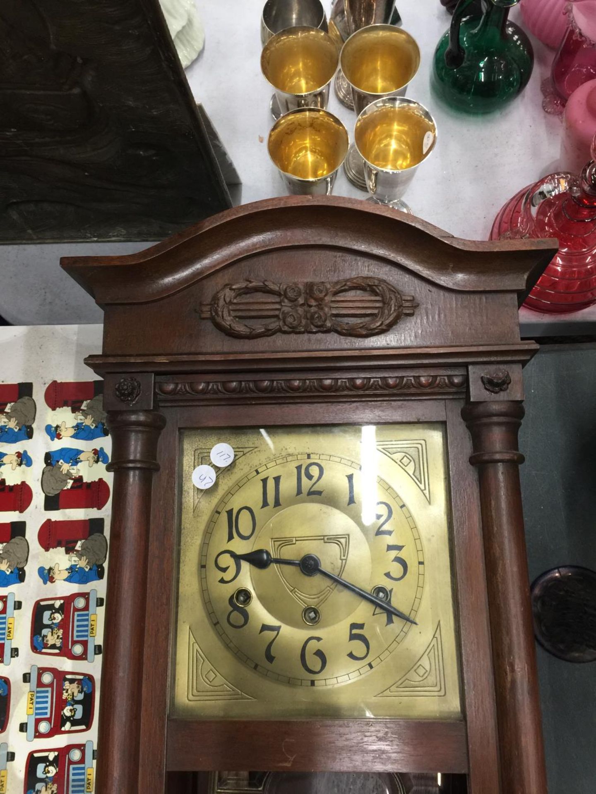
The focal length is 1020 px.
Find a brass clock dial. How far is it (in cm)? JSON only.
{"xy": [305, 603], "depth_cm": 72.5}
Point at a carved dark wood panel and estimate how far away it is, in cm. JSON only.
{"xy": [311, 388], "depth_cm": 74.2}
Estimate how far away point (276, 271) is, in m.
0.754
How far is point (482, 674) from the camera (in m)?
0.691
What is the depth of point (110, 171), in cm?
85.3
